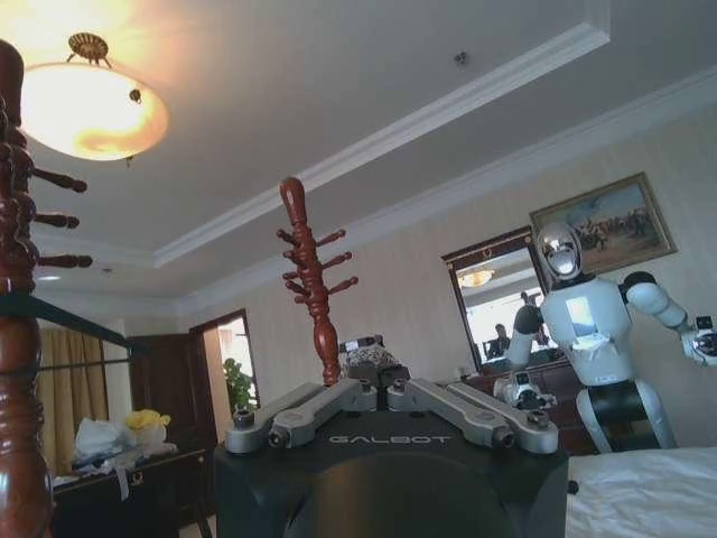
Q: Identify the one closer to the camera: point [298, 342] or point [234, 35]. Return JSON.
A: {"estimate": "point [234, 35]"}
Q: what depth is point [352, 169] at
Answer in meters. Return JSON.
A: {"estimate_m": 3.17}
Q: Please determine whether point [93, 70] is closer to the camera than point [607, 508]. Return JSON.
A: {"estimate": false}
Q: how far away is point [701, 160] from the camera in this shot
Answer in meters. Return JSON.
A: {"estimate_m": 2.92}
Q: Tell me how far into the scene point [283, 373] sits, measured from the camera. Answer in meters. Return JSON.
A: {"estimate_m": 4.54}
